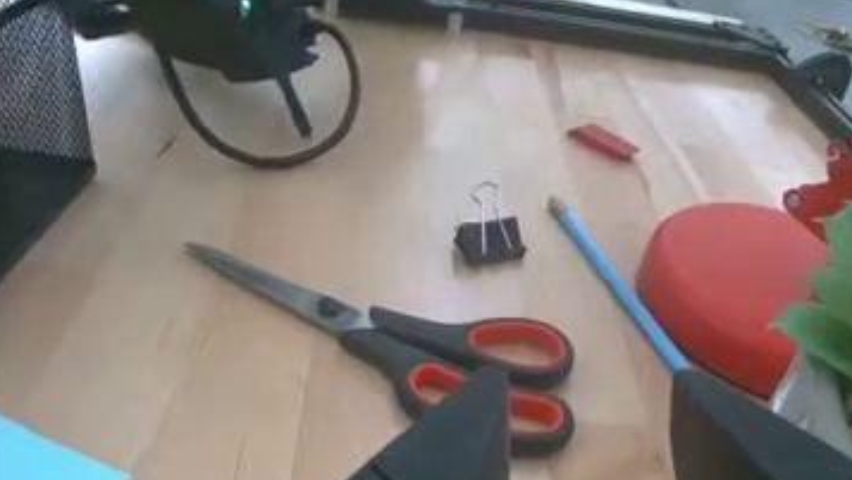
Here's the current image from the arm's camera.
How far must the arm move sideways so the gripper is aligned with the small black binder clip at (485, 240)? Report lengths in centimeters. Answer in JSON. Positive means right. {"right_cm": -2.9}
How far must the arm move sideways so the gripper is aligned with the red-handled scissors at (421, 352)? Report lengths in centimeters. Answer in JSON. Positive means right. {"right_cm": -5.1}
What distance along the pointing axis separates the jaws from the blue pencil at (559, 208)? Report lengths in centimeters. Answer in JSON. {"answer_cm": 33.4}
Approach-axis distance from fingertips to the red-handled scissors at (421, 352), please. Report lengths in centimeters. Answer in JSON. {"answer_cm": 18.9}
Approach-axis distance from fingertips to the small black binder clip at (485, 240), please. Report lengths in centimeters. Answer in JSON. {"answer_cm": 28.2}
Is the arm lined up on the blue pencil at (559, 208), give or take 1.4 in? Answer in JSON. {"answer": false}
